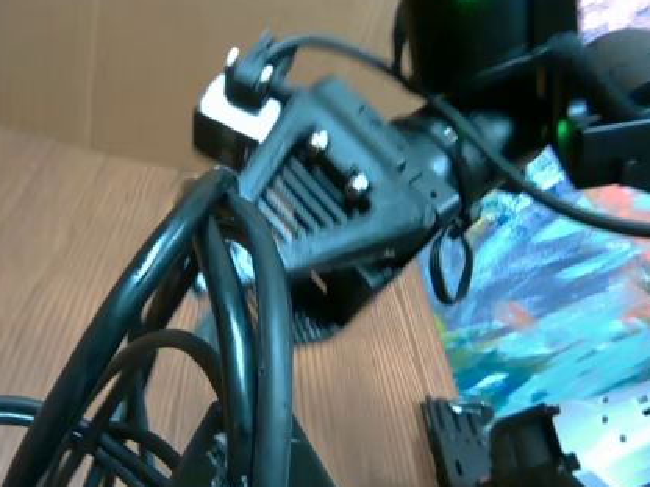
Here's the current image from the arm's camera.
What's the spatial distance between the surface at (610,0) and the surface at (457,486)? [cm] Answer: 69.3
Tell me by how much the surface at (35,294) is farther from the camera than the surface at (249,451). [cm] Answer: 49.2
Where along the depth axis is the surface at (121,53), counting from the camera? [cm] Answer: 73.1
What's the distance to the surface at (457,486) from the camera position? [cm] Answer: 53.5
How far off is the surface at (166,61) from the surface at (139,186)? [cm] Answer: 19.7
